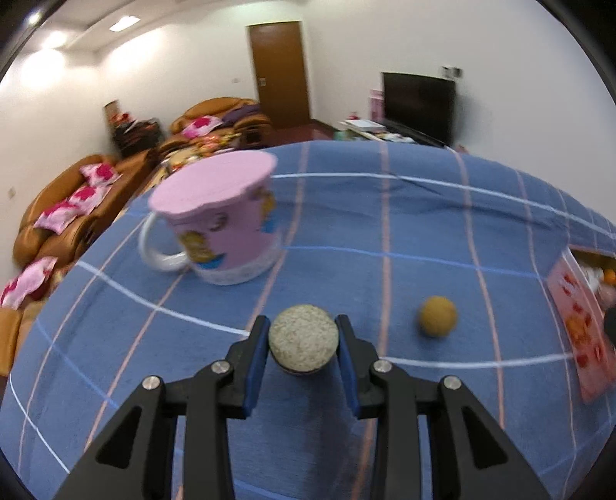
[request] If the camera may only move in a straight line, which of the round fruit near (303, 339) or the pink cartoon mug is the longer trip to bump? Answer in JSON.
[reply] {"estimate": "the pink cartoon mug"}
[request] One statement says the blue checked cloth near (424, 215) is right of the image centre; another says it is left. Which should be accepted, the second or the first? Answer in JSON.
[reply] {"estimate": "the first"}
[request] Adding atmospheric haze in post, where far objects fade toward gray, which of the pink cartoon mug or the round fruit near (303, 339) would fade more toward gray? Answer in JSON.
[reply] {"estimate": "the pink cartoon mug"}
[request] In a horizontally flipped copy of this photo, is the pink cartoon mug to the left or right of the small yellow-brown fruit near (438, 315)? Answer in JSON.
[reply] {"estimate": "right"}
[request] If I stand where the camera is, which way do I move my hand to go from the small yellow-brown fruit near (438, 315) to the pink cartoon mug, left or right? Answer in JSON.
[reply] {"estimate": "left"}
